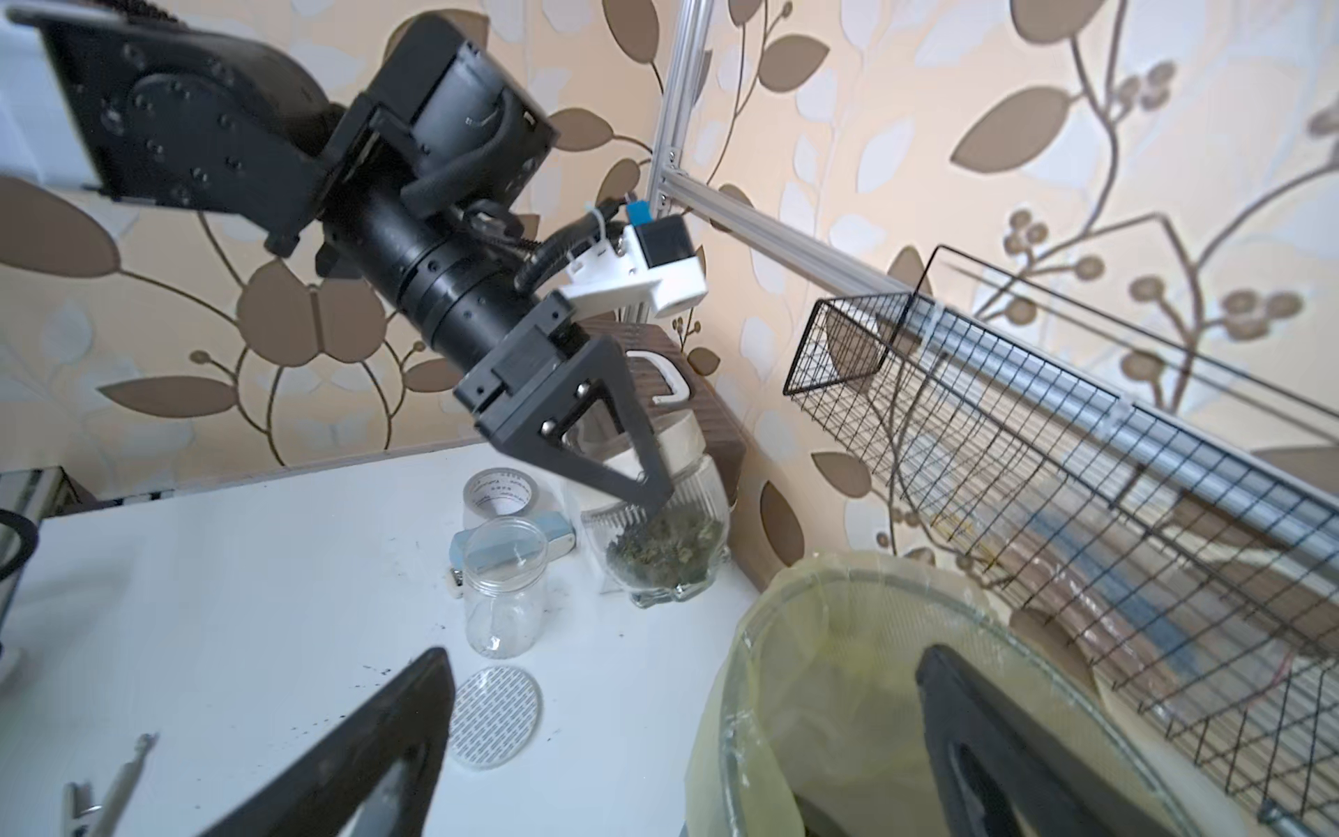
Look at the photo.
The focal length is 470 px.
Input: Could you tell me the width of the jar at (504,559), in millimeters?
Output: Approximately 85 mm.
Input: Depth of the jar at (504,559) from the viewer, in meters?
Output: Approximately 0.516 m.
